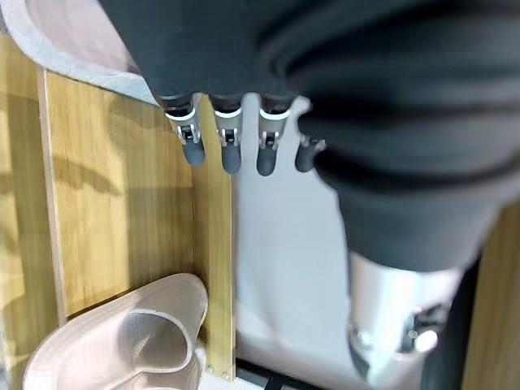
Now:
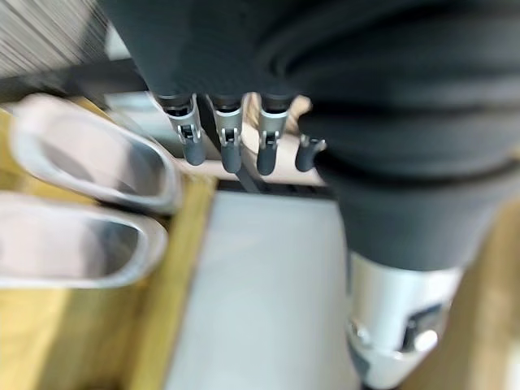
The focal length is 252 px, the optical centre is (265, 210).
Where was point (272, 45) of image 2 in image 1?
on the gripper
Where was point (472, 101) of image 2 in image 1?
on the gripper
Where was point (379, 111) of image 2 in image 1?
on the gripper
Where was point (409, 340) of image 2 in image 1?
on the gripper
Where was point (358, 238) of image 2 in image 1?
on the gripper
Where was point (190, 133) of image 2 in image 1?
on the gripper
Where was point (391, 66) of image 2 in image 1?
on the gripper
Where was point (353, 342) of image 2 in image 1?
on the gripper
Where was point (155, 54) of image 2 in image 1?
on the gripper
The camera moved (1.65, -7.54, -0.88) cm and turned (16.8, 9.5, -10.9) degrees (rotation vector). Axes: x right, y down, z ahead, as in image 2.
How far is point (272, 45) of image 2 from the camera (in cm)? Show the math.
Same point in image 1: it moves with the camera, so can't triangulate
Depth ≈ 5.6 cm
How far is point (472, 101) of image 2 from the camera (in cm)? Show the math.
Same point in image 1: it moves with the camera, so can't triangulate
Depth ≈ 4.5 cm
